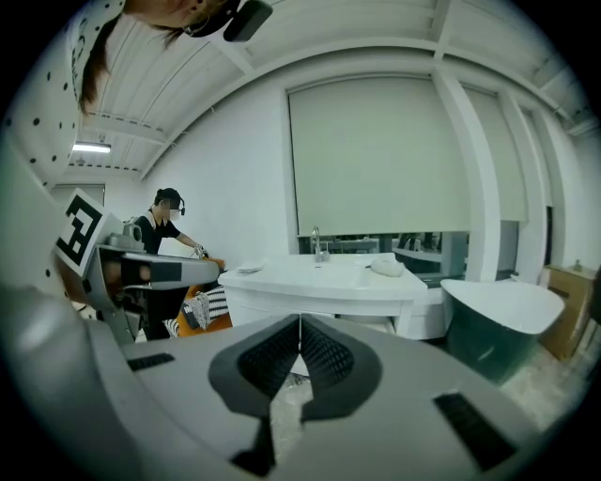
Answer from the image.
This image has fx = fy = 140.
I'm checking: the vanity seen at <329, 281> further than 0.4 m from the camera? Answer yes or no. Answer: Yes
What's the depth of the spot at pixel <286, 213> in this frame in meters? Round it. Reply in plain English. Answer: Approximately 0.97 m.
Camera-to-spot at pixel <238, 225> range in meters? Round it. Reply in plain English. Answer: About 1.12 m from the camera.
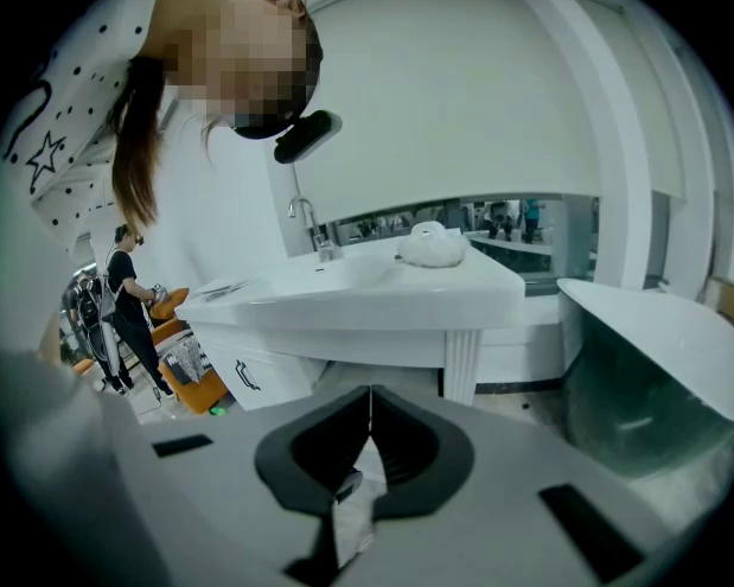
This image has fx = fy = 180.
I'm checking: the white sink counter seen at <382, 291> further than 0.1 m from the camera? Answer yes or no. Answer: Yes
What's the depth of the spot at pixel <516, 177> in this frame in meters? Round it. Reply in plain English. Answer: Approximately 0.53 m.
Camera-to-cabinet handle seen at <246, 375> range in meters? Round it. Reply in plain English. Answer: About 0.49 m from the camera.
